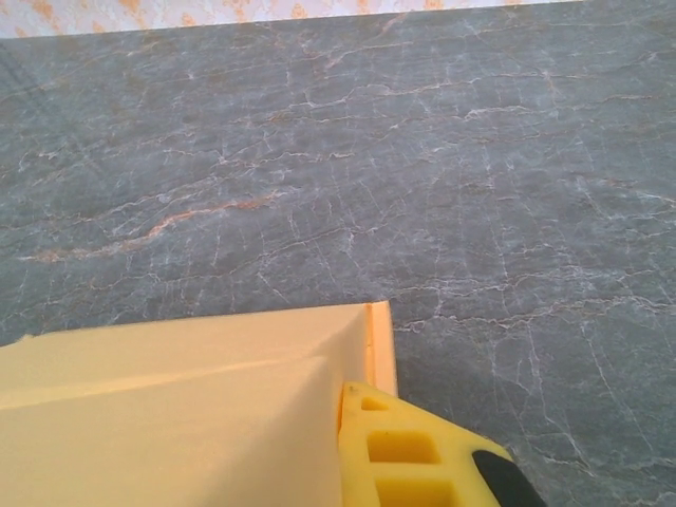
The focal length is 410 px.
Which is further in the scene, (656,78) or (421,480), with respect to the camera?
(656,78)

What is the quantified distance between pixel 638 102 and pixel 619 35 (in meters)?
0.082

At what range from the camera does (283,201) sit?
0.257 metres

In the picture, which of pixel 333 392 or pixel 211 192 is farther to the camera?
pixel 211 192

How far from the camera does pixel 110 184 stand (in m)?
0.303

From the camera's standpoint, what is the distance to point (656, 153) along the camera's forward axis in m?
0.224

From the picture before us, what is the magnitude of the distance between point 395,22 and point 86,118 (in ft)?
0.967

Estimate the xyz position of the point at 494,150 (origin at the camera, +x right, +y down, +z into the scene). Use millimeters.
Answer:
(92, -60, 249)

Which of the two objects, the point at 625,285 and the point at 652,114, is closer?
the point at 625,285

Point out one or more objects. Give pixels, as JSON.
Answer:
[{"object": "paper box", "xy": [190, 412]}]

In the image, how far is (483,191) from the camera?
0.231 metres

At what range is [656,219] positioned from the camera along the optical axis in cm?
20.0

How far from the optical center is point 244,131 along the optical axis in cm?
31.2

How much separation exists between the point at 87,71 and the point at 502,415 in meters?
0.505

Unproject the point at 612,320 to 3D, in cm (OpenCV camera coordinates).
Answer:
(11.5, 3.0, 17.4)

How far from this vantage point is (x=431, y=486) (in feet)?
0.192

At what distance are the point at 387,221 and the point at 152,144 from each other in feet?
0.689

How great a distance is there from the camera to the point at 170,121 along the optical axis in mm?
341
